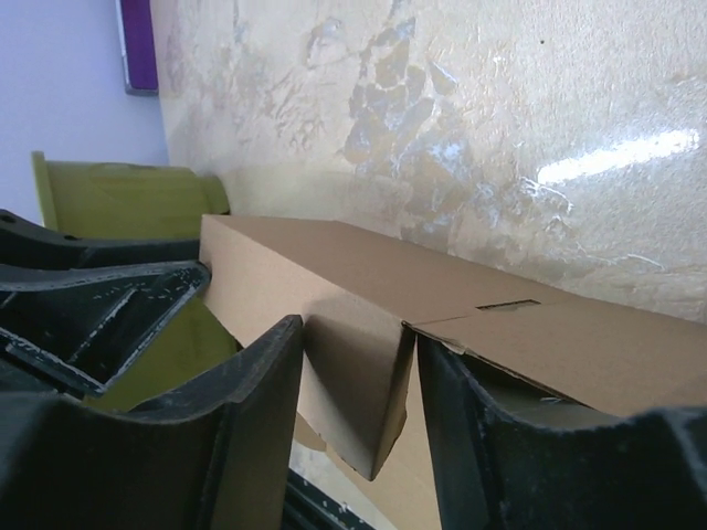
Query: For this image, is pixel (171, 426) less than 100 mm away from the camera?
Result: yes
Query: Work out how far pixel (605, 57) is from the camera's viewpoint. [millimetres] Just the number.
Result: 145
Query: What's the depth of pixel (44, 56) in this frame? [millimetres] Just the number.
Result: 625
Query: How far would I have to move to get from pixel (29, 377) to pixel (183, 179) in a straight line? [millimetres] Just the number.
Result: 284
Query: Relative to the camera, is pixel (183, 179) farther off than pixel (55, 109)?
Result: no
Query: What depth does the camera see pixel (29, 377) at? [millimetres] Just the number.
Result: 212
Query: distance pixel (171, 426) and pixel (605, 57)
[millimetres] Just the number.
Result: 168
